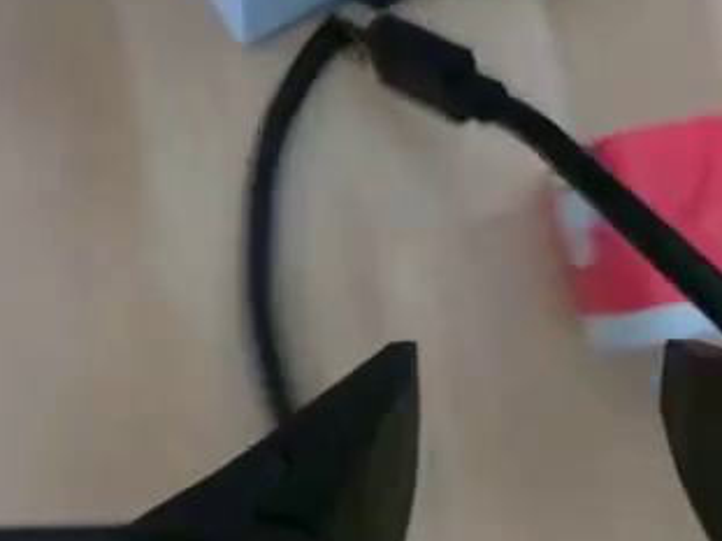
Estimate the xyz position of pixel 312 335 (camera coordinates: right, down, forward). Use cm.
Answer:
(-0.9, 1.3, 15.2)

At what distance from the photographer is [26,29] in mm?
152

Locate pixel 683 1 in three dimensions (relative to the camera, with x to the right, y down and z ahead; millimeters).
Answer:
(74, -62, 162)

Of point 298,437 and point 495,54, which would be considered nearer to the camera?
point 298,437

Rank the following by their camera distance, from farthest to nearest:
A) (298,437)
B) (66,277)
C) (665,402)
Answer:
1. (66,277)
2. (665,402)
3. (298,437)

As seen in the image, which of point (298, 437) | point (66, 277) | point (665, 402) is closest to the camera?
point (298, 437)

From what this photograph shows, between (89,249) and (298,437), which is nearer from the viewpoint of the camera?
(298,437)

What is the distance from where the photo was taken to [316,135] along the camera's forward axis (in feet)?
0.507

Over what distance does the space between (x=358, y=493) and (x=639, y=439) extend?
0.104 meters

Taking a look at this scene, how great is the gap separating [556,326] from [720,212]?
41 mm

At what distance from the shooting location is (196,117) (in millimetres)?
153

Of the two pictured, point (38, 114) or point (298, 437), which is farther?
point (38, 114)

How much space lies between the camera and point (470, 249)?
155 millimetres

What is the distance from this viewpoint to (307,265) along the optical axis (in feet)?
0.501

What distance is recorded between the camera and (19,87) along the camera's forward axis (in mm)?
151

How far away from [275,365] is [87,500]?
41 millimetres

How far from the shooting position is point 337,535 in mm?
65

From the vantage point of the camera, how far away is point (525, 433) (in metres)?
0.153

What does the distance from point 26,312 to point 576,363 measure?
0.107 m

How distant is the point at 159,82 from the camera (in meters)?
0.153

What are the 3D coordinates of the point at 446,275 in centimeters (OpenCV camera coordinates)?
(1.8, 0.1, 15.4)

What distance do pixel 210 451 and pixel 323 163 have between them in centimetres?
6.0

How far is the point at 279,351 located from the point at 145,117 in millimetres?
53
